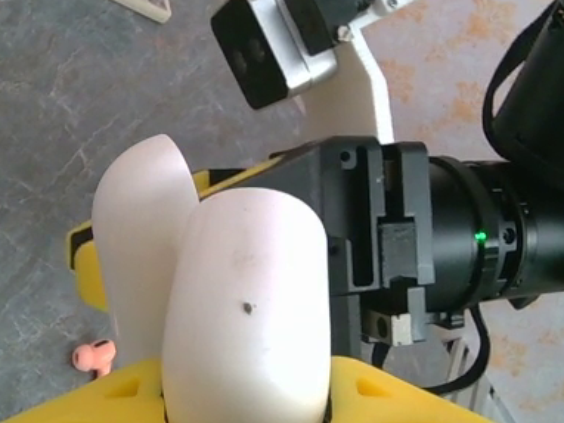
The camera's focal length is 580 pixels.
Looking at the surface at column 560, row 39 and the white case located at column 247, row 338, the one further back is the surface at column 560, row 39.
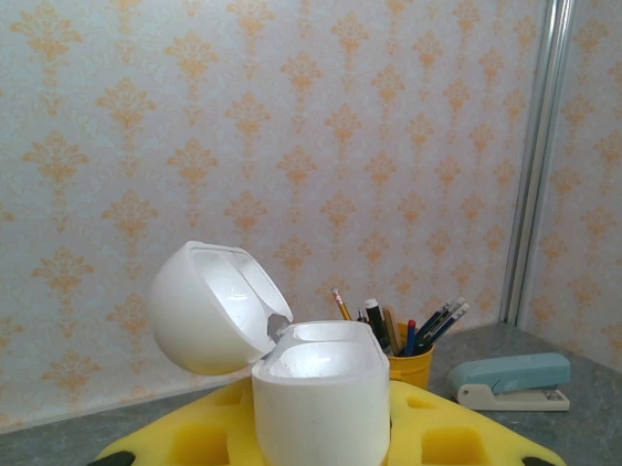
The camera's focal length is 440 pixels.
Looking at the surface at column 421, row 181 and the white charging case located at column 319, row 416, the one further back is the surface at column 421, row 181.
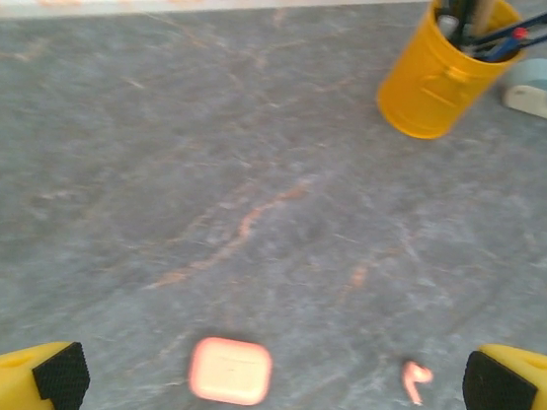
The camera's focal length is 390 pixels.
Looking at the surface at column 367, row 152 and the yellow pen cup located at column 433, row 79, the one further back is the surface at column 367, row 152.
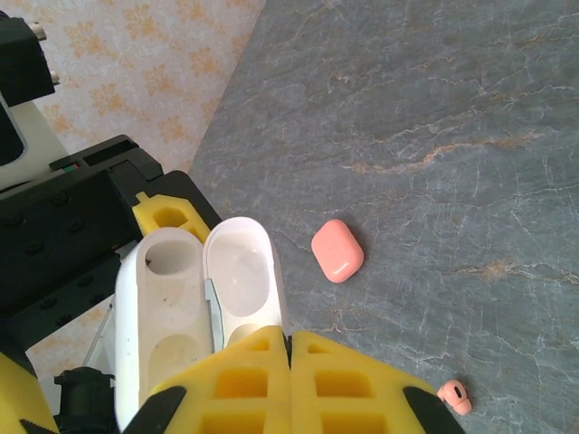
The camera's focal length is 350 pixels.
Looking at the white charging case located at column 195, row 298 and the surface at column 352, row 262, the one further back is the surface at column 352, row 262.
